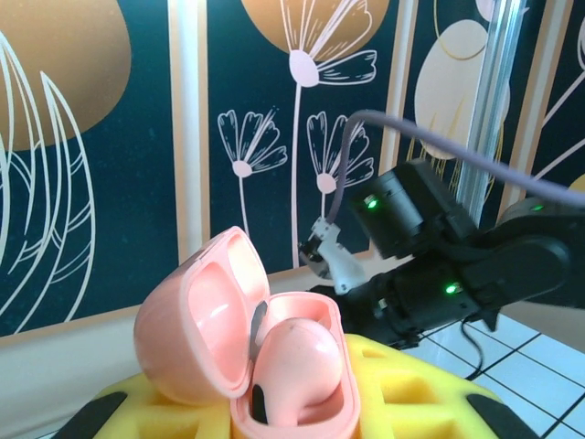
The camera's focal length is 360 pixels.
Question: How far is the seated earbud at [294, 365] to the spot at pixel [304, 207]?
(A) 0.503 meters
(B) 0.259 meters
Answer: A

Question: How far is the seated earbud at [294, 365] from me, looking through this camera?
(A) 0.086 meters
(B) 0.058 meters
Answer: B

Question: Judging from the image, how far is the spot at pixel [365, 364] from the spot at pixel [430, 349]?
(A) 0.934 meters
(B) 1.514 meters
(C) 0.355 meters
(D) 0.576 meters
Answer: D

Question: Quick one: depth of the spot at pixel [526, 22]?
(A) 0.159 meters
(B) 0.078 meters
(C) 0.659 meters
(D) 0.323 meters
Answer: C

